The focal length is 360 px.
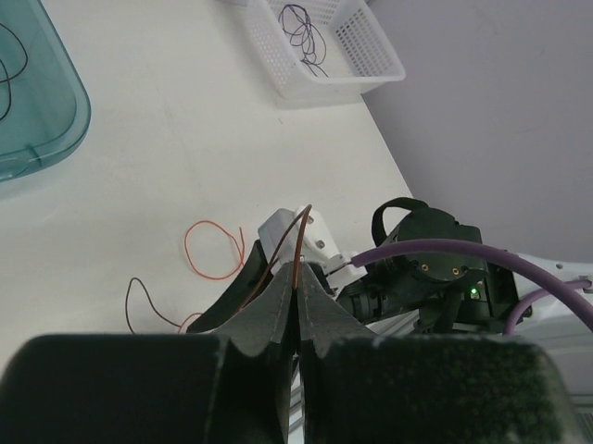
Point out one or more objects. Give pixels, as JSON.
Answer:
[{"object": "dark cable", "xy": [301, 243]}]

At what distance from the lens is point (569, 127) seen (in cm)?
66.5

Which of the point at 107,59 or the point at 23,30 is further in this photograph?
the point at 107,59

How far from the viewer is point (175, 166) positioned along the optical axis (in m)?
0.535

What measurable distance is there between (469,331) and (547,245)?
55.7 cm

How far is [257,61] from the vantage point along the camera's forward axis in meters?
0.724

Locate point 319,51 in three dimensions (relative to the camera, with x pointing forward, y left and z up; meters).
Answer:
(0.850, -0.048, 0.415)

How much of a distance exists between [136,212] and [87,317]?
144 mm

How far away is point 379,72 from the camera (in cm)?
86.5

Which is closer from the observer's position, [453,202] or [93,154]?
[93,154]

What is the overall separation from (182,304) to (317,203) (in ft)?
1.014

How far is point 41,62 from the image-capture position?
17.12 inches

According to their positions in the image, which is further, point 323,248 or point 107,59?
point 107,59

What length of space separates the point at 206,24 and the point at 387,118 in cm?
48.8

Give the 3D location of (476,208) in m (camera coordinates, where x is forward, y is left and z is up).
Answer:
(0.823, -0.405, 0.044)

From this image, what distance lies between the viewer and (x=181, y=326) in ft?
1.490

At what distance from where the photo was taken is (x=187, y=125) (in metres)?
0.573

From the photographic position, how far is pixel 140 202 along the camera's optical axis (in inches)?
19.08
